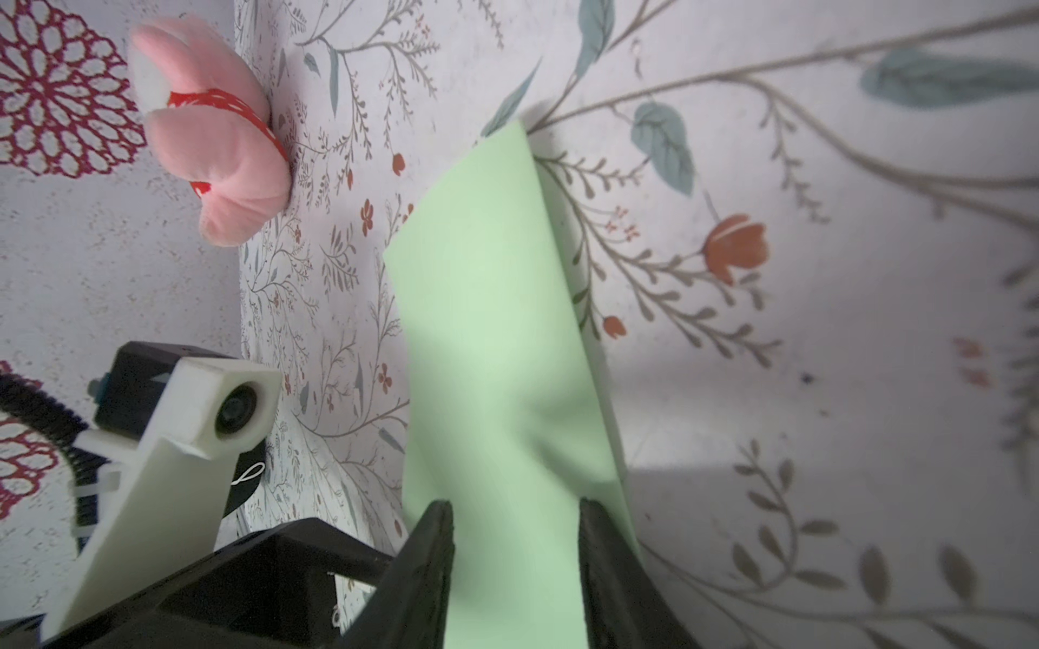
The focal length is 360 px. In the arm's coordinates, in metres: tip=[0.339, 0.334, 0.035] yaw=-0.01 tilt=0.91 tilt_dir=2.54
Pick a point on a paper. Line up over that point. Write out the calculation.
Paper: pixel (494, 314)
Where the gripper would land: (552, 501)
Offset right in the image ≈ -0.023 m
Offset up in the image ≈ 0.051 m
Image right, in the arm's axes = (cos(yaw), sin(yaw)) = (cos(-0.01), sin(-0.01)) = (1.000, -0.010)
Image up, in the arm's axes = (-sin(yaw), cos(yaw)) = (0.010, 1.000)
Move = offset right × image right + offset up × image up = -0.023 × (1.000, -0.010) + 0.051 × (0.010, 1.000) = (-0.022, 0.051) m
New position = tip + move = (0.339, 0.334) + (-0.022, 0.051) = (0.317, 0.385) m
Length of the move = √((-0.022)² + 0.051²) = 0.056 m
Lined up before moving (within 0.02 m)? 0.056 ≥ 0.02, so no
